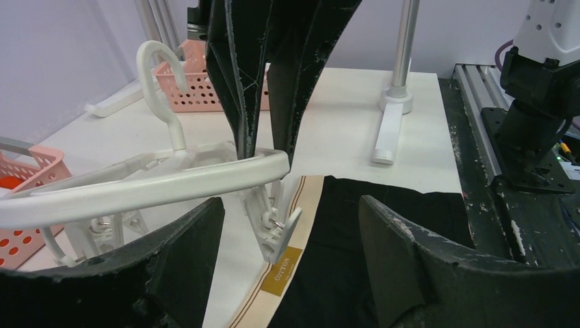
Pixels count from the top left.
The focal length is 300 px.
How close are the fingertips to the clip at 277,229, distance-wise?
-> 3 cm
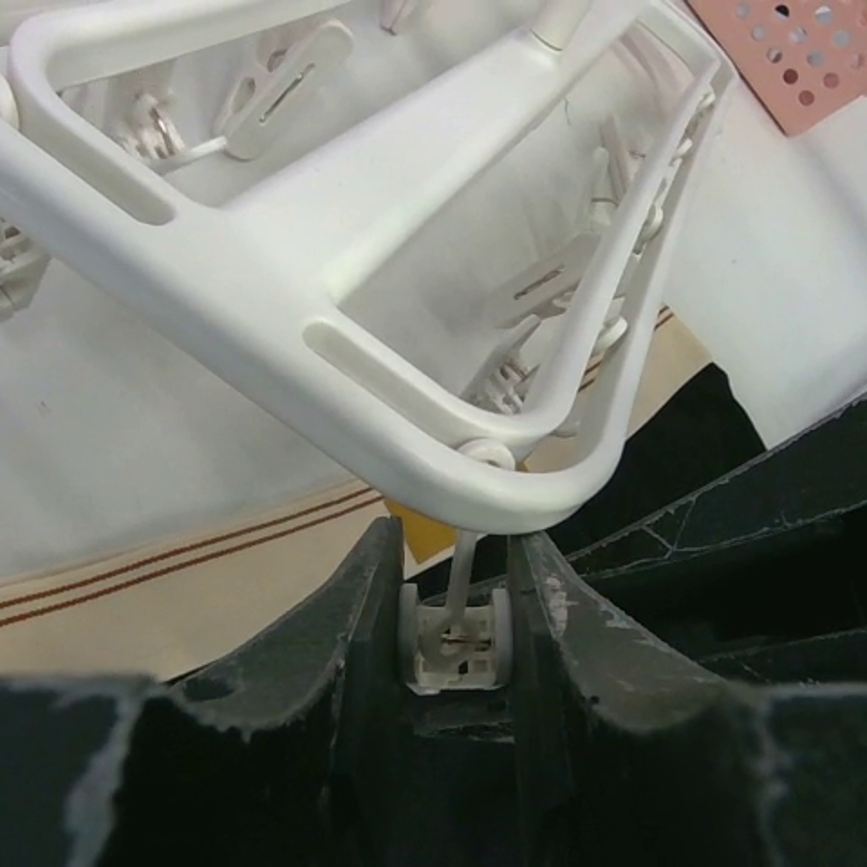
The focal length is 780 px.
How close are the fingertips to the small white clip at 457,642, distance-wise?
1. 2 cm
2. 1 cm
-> 1
